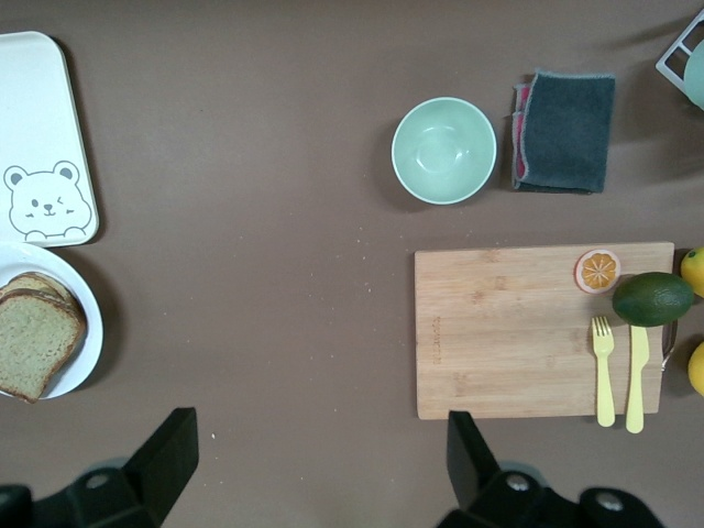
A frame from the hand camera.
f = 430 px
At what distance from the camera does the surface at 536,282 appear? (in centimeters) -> The surface at 536,282 has a depth from the camera of 55.2 centimeters.
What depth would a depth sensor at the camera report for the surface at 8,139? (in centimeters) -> Seen from the camera, the surface at 8,139 lies at a depth of 56.1 centimeters.
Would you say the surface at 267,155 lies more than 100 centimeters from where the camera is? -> No.
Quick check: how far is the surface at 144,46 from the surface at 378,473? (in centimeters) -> Measured in 3D, the distance from the surface at 144,46 to the surface at 378,473 is 66.7 centimeters.
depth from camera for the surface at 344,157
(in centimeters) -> The depth of the surface at 344,157 is 54.9 centimeters.
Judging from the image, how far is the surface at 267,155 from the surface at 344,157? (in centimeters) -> The vector from the surface at 267,155 to the surface at 344,157 has a length of 10.0 centimeters.
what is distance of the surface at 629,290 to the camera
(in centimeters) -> The surface at 629,290 is at a depth of 51.0 centimeters.
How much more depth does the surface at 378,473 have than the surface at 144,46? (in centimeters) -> The depth of the surface at 378,473 exceeds that of the surface at 144,46 by 9.4 centimeters.
